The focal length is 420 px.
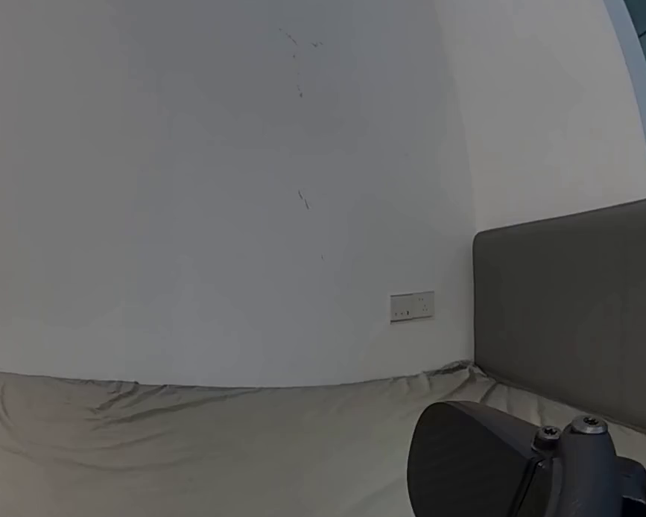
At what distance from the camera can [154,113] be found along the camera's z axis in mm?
1374

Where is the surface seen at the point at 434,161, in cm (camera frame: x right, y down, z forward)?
(44.4, -35.2, 161.2)

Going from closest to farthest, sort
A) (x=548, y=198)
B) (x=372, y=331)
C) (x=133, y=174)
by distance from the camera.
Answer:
(x=548, y=198) < (x=133, y=174) < (x=372, y=331)

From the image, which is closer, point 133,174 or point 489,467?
point 489,467

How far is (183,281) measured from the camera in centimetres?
139.8

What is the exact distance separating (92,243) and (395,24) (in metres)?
1.489

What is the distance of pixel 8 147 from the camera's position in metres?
1.238

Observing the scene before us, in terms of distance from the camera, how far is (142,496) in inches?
26.51

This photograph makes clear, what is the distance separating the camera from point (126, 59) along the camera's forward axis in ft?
4.425

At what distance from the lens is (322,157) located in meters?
1.513

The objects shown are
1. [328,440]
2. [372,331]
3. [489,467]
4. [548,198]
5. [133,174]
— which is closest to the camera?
[489,467]

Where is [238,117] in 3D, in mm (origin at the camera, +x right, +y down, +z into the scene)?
(-288, -506, 1447)

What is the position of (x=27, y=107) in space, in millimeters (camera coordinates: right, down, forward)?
(-1096, -566, 1254)

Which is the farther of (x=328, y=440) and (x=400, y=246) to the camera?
(x=400, y=246)

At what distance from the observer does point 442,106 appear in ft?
5.347

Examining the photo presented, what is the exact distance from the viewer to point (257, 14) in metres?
1.472

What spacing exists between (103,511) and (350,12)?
71.03 inches

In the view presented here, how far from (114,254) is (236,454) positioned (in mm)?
830

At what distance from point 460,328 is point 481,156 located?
2.092ft

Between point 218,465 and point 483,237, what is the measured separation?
1.140 meters

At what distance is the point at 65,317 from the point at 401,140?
1.403 meters

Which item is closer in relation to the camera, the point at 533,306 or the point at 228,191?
the point at 533,306

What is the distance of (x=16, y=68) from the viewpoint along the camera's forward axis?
1.237 m
